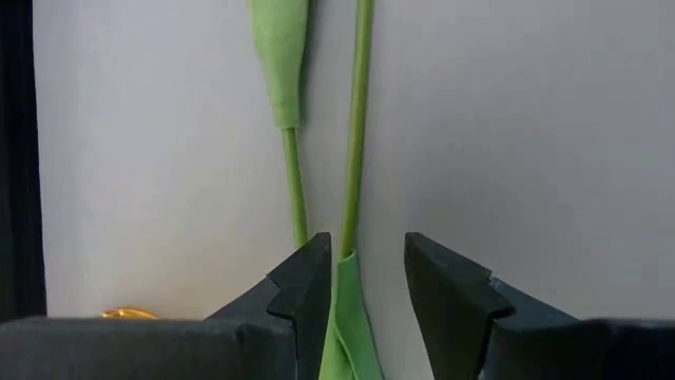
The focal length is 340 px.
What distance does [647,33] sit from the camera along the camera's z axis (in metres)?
0.092

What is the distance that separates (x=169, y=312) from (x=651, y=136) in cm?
18.3

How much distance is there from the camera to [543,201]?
106mm

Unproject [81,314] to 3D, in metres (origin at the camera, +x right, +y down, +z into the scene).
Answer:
(-0.120, 0.056, 0.157)

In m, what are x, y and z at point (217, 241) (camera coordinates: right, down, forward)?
(-0.048, 0.019, 0.134)

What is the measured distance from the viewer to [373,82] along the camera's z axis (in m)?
0.109

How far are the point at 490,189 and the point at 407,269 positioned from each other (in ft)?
0.121

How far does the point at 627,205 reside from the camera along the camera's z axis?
0.330ft

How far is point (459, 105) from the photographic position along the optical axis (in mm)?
105

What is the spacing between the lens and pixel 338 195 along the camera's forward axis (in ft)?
0.391

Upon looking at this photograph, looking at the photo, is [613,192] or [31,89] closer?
[613,192]

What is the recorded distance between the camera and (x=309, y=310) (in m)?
0.067

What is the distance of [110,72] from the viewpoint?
0.421 feet

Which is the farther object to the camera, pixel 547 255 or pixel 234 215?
pixel 234 215

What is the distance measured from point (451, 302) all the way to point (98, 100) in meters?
0.145

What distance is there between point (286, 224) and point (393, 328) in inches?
2.16
